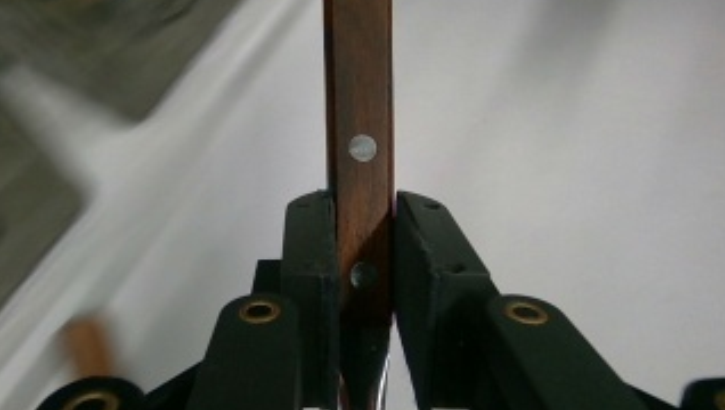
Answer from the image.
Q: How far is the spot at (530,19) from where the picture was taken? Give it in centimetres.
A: 26.6
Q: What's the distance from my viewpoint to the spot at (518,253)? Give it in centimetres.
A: 21.1
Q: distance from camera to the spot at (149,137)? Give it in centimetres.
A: 21.0
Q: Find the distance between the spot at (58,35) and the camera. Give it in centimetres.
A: 16.0
